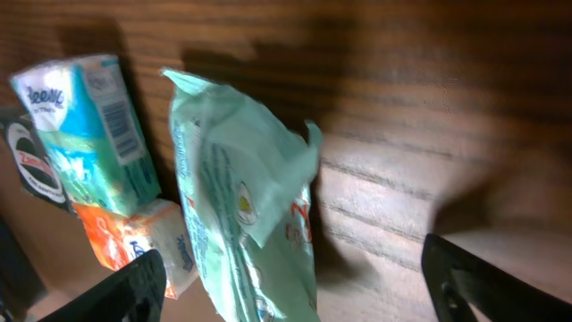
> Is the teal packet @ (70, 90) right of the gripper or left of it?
left
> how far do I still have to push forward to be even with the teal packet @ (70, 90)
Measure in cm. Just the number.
5.1
